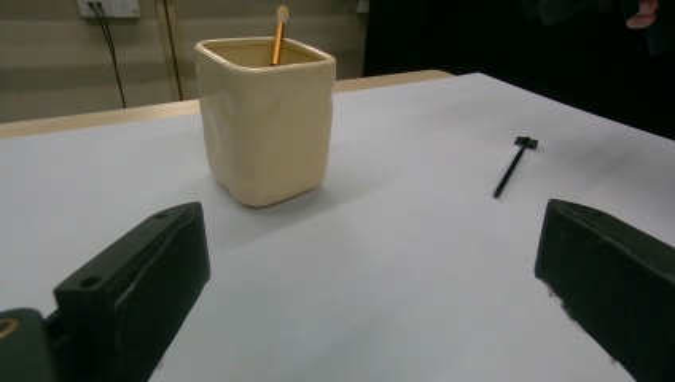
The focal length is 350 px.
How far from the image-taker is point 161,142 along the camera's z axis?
34.7 cm

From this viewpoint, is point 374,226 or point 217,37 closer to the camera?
point 374,226

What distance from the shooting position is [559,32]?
0.993m

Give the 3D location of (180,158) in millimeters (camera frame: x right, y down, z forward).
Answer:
(-149, -31, 325)

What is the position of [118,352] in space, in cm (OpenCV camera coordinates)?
(-3.4, 2.5, 5.4)

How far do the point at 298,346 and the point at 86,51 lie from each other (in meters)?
1.398

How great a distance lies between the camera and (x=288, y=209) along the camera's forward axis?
0.278 m

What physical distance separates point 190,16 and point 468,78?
45.31 inches

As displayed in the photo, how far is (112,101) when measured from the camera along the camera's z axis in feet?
4.198

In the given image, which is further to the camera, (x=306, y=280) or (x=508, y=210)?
(x=508, y=210)

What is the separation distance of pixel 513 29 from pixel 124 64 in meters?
1.356

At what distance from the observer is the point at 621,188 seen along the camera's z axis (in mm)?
357

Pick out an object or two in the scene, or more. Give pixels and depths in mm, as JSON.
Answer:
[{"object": "stick", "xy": [279, 37], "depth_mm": 278}, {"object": "cup", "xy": [266, 120], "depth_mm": 228}]

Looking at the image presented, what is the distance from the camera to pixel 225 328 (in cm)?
18.9

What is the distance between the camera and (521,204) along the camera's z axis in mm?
316

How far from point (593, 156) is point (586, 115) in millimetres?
158

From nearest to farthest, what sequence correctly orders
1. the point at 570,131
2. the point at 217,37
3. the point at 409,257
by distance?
1. the point at 409,257
2. the point at 570,131
3. the point at 217,37

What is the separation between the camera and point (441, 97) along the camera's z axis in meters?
0.537
